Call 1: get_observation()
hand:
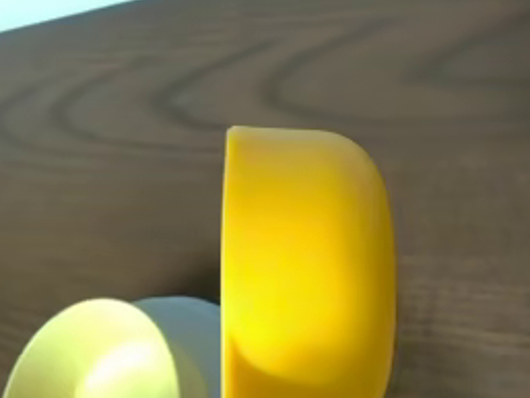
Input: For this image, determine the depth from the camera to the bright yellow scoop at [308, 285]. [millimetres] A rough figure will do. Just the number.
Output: 107
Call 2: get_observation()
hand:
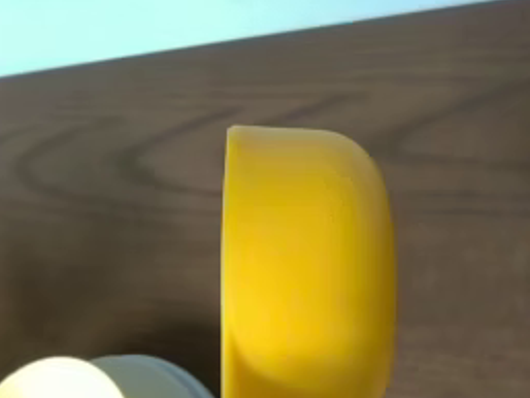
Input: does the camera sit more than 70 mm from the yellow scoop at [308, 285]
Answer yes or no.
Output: Yes.
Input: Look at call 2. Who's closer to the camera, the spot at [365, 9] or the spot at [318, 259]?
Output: spot at [318, 259]
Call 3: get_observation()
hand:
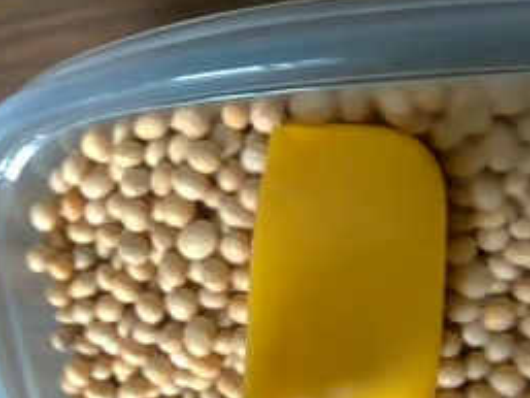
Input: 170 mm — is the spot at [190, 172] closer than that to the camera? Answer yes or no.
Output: Yes.
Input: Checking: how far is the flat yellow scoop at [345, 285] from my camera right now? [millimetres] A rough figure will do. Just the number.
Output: 114
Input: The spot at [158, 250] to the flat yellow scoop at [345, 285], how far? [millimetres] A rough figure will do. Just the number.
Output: 44
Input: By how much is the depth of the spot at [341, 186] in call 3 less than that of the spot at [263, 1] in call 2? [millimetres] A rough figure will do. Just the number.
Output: 374
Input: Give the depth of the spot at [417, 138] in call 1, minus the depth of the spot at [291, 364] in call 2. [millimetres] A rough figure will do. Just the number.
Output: 294
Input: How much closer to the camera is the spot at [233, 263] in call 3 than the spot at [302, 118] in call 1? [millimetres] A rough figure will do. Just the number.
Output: 305
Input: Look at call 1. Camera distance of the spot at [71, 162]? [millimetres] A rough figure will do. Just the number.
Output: 528
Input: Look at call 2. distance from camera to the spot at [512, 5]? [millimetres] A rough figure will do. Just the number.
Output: 450
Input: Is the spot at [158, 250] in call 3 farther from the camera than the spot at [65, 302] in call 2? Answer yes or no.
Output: No.
